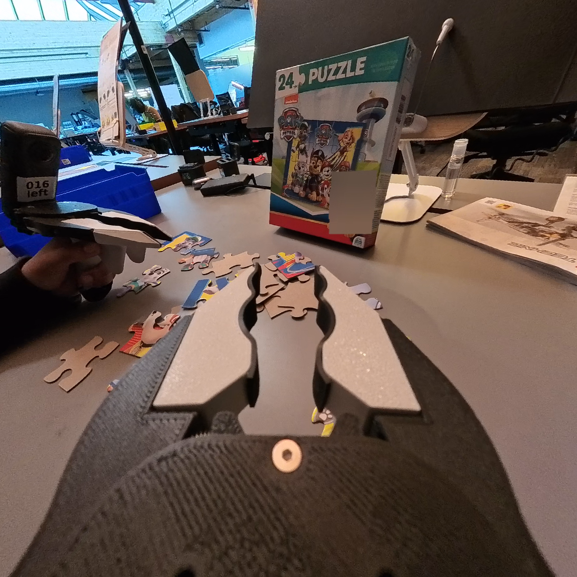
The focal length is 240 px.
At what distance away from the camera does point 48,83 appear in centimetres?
472.6

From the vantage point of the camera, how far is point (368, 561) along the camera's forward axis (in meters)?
0.038

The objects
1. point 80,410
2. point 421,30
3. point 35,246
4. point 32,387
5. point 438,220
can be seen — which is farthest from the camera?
point 35,246

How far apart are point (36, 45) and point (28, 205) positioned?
7.535 meters

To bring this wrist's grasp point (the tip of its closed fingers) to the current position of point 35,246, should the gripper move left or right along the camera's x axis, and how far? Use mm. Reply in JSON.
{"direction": "left", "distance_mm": 480}

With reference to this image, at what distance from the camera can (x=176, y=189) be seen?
2.537 feet

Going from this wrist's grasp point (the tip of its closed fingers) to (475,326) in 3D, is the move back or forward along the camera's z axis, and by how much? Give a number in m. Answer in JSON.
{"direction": "forward", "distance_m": 0.067}

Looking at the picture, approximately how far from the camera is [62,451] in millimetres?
190

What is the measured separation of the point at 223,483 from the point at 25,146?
14.78 inches

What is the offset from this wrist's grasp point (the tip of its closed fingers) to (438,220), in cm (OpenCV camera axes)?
(22.1, -8.6, 20.5)

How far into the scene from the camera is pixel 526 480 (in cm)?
13.7

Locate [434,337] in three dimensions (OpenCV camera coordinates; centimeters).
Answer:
(13.1, 4.4, 21.7)

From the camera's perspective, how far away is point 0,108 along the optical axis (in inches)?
170.32

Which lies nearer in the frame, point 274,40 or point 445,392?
point 445,392

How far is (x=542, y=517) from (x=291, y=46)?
0.582m

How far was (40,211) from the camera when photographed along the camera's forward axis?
10.61 inches

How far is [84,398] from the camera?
22.5 centimetres

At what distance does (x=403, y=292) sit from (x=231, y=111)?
280.3cm

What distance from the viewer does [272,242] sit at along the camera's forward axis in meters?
0.403

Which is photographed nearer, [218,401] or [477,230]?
[218,401]

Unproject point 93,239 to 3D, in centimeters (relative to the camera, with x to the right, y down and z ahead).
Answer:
(-21.1, -5.3, 26.2)

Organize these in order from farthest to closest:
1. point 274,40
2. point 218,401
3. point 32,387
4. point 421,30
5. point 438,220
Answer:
point 274,40 > point 438,220 > point 421,30 > point 32,387 > point 218,401

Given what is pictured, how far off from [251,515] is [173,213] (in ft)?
2.171

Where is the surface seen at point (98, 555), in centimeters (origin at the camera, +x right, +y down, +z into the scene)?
(-3.0, 4.2, 3.8)

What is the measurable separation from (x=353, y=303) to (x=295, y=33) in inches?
19.33

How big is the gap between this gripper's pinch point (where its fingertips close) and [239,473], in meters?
0.117

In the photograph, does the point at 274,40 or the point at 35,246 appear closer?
the point at 274,40
